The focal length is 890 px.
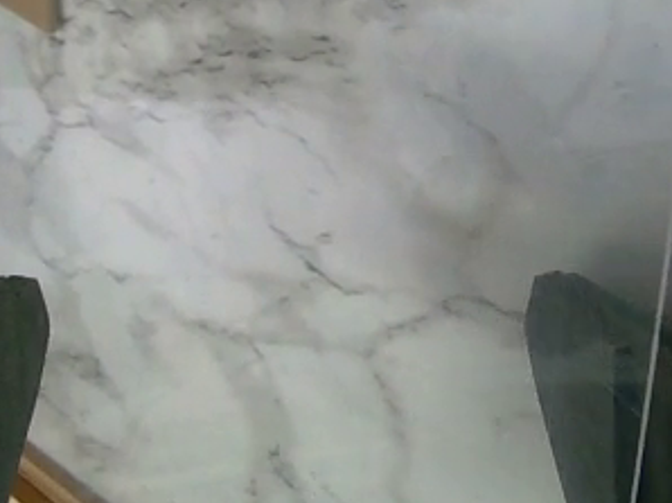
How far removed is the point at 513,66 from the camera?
5.78 inches

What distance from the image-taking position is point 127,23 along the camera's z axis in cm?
21.5

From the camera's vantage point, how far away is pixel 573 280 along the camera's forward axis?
0.495ft

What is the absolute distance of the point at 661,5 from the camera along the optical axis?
126 mm

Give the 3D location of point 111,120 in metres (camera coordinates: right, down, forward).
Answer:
(-0.061, -0.036, 0.237)

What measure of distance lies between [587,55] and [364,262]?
71 millimetres

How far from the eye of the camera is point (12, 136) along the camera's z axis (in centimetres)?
28.0

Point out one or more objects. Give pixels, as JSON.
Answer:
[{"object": "clear pane", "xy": [564, 152]}]

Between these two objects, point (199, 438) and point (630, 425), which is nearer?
point (630, 425)

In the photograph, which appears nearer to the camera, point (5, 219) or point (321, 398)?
point (321, 398)

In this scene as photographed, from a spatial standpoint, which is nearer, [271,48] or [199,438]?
[271,48]

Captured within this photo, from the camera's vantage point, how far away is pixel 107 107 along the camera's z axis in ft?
0.773

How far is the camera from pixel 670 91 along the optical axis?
0.427ft

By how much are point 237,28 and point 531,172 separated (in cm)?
7.4

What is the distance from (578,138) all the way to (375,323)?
0.226 feet

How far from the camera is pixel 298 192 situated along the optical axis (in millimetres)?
196

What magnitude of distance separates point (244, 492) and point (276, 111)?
0.124 meters

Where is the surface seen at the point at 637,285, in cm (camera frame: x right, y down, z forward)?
(5.0, 0.5, 14.7)
